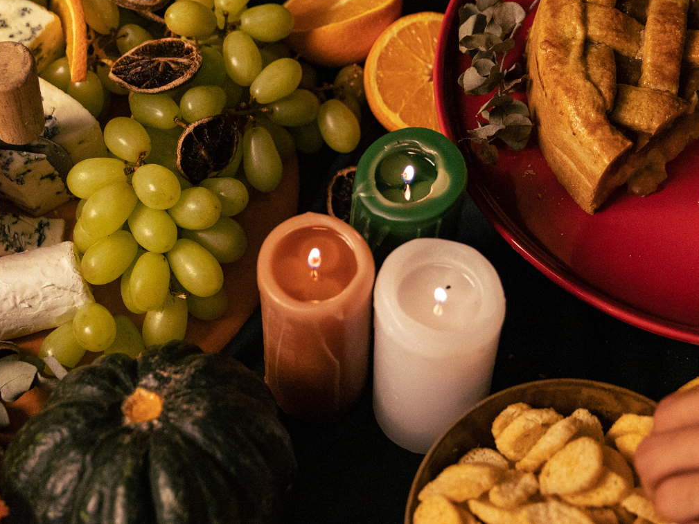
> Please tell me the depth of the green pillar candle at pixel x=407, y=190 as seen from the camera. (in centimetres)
48.6
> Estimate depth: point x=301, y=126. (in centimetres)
60.9
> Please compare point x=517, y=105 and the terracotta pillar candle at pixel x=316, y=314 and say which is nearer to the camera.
terracotta pillar candle at pixel x=316, y=314
